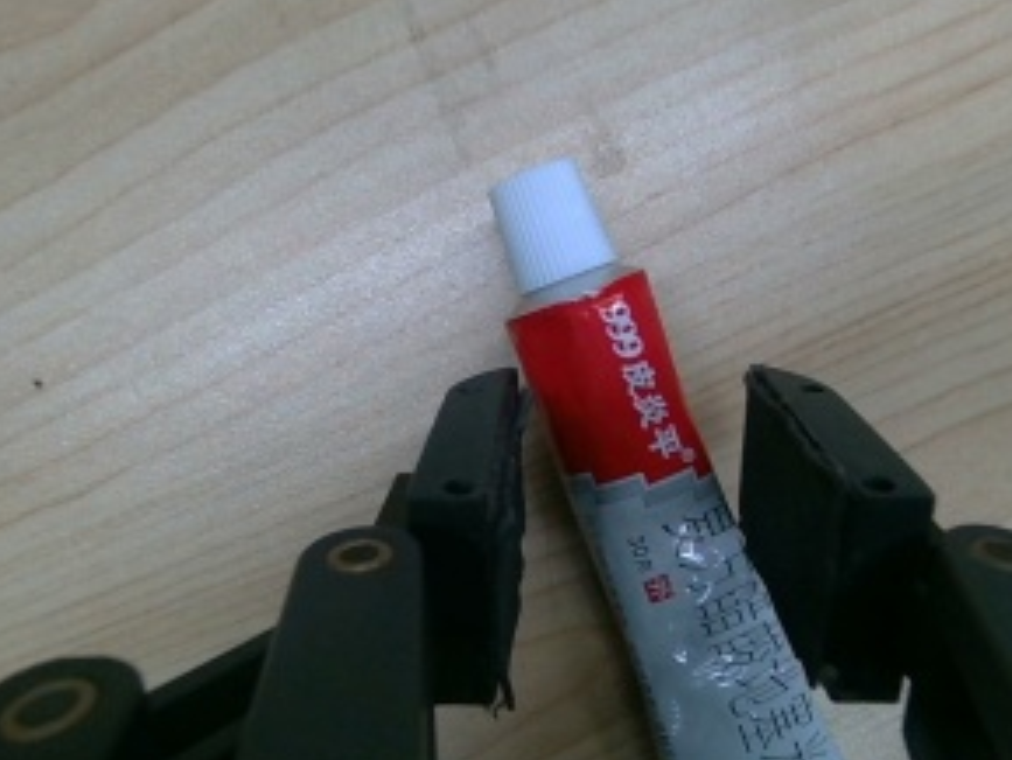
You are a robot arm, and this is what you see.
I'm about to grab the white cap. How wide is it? 0.013 meters wide.
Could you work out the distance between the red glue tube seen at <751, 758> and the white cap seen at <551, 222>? About 0.072 meters apart.
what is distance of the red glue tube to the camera About 0.090 meters.
